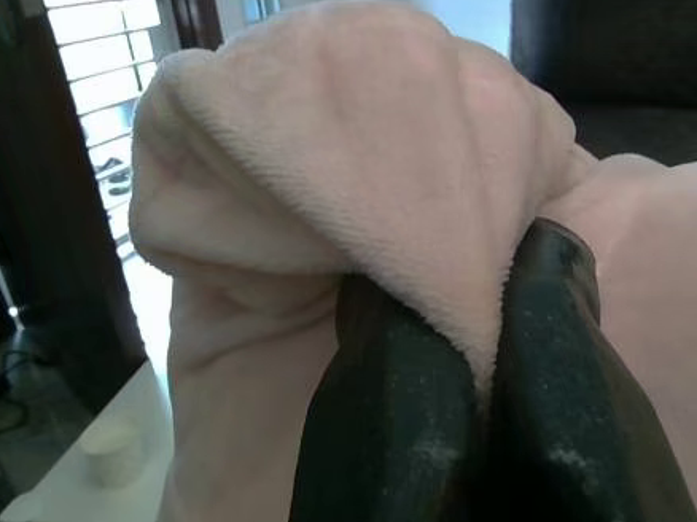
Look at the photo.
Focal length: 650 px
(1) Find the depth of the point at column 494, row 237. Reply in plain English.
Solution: From the viewpoint of this photo, the point at column 494, row 237 is 7.1 centimeters away.
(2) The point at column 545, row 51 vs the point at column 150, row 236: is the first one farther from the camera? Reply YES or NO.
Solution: YES
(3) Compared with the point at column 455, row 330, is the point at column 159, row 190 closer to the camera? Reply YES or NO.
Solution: NO
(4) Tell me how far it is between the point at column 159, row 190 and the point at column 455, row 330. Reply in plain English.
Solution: Going straight from the point at column 159, row 190 to the point at column 455, row 330 covers 5.6 centimeters.
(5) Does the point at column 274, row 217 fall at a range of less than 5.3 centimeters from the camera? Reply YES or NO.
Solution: NO
